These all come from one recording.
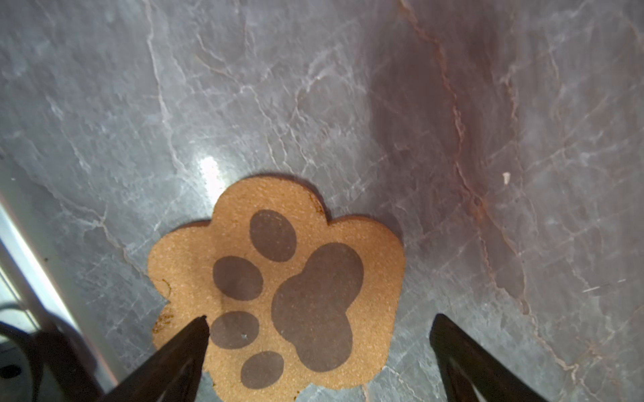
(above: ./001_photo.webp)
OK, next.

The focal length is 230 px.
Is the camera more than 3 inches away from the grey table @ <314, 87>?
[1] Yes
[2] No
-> [1]
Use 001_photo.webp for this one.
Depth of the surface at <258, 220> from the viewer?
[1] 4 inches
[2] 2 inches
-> [1]
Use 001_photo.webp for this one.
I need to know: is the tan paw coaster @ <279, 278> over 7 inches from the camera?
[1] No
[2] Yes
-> [1]
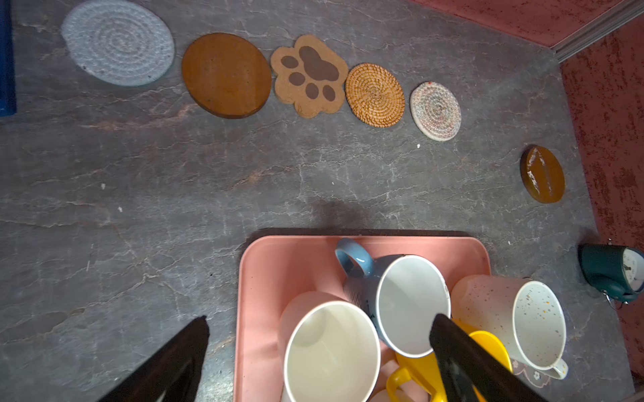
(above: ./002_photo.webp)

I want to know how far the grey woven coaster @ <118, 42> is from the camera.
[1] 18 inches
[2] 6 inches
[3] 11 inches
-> [3]
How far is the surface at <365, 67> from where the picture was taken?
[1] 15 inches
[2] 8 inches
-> [1]
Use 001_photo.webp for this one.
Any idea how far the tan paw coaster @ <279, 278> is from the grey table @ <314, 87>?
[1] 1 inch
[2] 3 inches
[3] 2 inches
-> [2]
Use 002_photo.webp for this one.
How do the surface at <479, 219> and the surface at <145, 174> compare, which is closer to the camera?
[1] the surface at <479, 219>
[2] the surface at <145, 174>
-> [2]
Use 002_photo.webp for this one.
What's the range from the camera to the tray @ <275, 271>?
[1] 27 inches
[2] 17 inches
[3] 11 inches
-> [3]
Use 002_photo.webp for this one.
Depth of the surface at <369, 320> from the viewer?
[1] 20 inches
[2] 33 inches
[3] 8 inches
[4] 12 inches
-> [3]
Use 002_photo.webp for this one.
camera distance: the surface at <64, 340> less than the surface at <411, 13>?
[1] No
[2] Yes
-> [2]
